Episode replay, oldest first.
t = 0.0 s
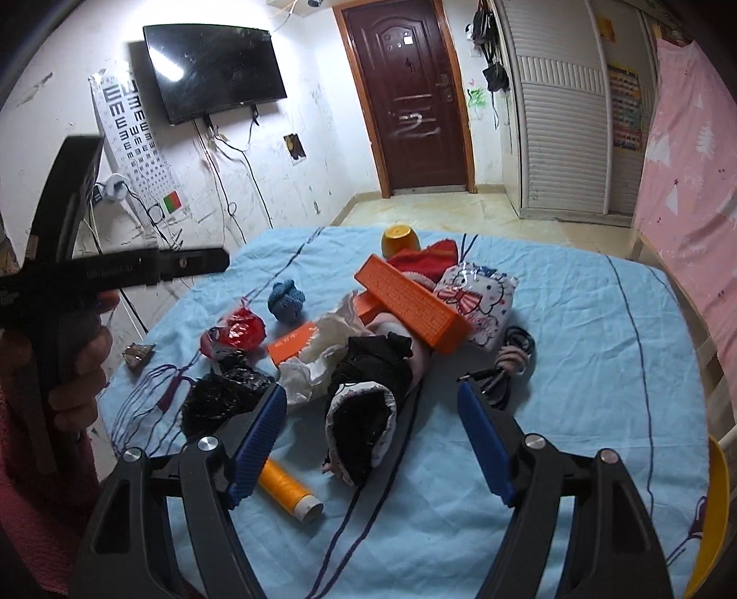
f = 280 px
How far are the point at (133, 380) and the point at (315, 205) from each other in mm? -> 1920 mm
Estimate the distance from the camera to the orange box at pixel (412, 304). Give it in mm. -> 174 mm
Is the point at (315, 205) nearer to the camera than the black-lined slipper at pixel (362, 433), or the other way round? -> The black-lined slipper at pixel (362, 433)
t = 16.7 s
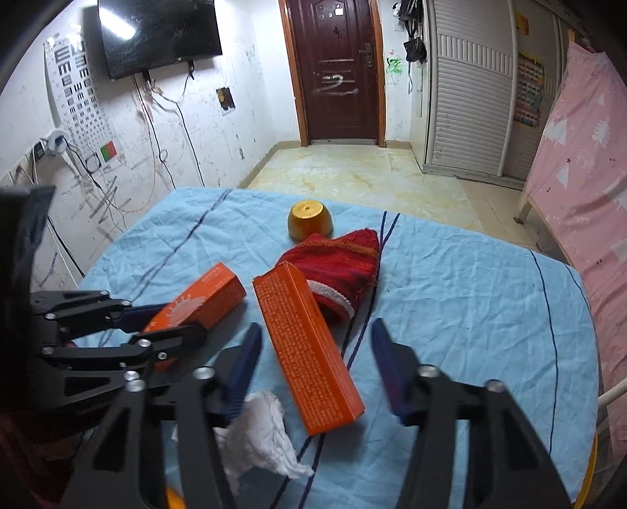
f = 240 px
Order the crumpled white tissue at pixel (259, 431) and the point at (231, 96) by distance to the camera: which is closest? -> The crumpled white tissue at pixel (259, 431)
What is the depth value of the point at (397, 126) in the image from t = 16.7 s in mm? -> 2053 mm
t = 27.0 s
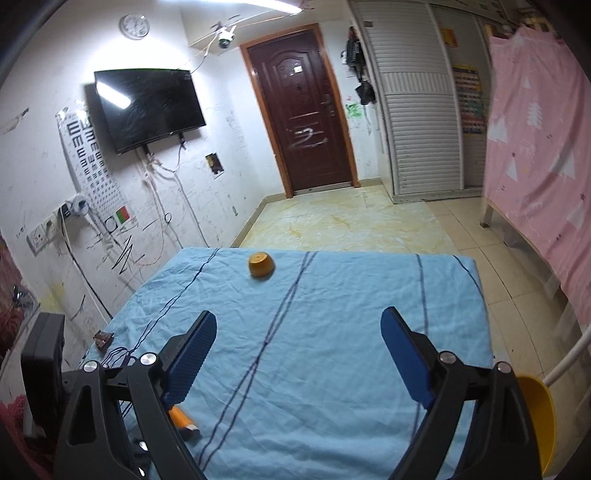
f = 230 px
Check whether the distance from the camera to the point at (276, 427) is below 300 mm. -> Yep
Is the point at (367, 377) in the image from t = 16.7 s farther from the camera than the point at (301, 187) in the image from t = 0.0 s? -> Nope
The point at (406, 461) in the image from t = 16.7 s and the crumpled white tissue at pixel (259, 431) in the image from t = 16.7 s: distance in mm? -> 81 mm
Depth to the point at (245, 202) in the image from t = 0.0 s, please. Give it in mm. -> 1249 mm
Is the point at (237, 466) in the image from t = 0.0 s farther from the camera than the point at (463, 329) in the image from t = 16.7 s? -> Nope
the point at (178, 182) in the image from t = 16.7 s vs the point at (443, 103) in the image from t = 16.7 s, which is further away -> The point at (443, 103) in the image from t = 16.7 s
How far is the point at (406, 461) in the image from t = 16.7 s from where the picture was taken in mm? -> 91 mm
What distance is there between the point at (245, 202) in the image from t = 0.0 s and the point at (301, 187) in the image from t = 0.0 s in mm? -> 598 mm
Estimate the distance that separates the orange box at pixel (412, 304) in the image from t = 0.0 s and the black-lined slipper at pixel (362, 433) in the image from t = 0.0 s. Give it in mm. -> 87 mm
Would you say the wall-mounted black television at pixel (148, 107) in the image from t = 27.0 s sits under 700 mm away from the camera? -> Nope
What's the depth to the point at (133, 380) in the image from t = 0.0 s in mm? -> 231 mm
